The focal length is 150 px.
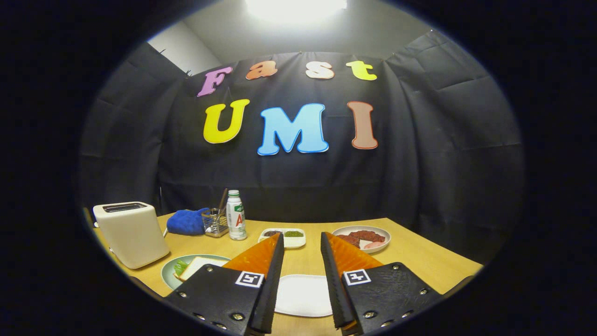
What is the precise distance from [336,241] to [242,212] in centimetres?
44.8

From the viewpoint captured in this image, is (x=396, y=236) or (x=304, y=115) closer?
(x=396, y=236)

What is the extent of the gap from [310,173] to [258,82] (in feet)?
2.441

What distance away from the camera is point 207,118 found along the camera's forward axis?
772 millimetres

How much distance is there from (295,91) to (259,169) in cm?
54.0

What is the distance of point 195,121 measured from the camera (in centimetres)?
77.5

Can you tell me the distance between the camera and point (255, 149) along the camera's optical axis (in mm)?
746

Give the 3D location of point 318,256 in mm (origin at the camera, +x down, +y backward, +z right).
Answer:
(272, -377, 43)

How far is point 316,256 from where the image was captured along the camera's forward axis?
1.236 feet

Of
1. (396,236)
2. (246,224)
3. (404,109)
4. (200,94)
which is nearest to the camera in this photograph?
(396,236)

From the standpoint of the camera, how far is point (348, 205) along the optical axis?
71.4cm

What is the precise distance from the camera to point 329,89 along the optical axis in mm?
743

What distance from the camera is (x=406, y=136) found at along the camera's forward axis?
0.671 metres

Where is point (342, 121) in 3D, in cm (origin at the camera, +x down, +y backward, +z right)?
(-30.7, -72.0, 19.9)

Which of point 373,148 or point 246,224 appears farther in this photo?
point 373,148

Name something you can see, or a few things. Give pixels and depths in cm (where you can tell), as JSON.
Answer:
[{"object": "white rectangular tray", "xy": [303, 294]}, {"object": "round plate", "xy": [381, 232], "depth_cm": 43.8}, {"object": "wooden table", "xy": [419, 261]}, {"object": "cream toaster", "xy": [131, 233]}, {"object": "white bottle", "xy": [236, 215], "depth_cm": 46.0}, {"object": "small white dish", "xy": [298, 241], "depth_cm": 45.2}]

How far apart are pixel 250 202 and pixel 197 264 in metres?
0.509

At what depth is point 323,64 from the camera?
0.771 metres
